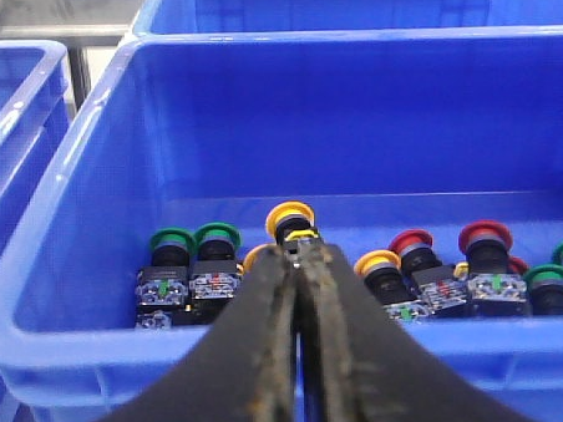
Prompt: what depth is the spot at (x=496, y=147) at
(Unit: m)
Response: 0.550 metres or so.

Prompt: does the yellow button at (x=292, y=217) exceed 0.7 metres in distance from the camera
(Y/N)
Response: N.

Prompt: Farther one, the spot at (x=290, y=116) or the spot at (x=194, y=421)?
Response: The spot at (x=290, y=116) is the more distant one.

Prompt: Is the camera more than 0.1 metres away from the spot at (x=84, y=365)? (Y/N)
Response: Y.

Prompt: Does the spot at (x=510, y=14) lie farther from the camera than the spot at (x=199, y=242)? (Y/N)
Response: Y.

